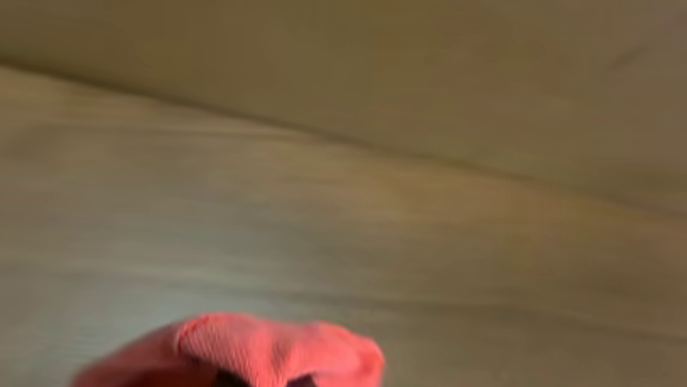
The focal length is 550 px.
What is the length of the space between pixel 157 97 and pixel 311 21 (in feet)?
0.542

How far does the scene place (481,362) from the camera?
1.742 feet

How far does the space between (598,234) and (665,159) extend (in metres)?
0.109

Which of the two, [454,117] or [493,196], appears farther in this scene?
[493,196]

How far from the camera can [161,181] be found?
0.449 m

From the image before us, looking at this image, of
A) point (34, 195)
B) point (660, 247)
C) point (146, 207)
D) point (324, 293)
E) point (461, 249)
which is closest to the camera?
point (34, 195)

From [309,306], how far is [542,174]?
1.133ft

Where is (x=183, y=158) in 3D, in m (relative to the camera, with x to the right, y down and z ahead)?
(-0.142, -0.031, 0.469)

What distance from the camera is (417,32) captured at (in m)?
0.434

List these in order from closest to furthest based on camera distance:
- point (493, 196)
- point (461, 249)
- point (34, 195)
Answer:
1. point (34, 195)
2. point (461, 249)
3. point (493, 196)

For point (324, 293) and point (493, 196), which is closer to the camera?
point (324, 293)

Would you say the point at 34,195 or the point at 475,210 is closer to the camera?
the point at 34,195

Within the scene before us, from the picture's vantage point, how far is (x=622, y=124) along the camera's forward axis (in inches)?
22.73

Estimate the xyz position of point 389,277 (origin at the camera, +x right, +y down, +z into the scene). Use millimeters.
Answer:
(40, 78, 521)

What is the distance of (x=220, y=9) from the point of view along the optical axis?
0.396m

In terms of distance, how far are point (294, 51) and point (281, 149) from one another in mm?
110

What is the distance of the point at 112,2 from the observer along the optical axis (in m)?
0.382

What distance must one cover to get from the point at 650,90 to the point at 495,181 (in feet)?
0.582

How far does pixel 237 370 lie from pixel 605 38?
1.502 ft

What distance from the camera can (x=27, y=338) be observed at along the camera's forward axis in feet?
1.154

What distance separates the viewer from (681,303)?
70.8 cm

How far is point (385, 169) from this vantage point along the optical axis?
577mm

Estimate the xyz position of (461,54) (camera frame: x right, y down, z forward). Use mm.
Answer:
(94, -113, 462)
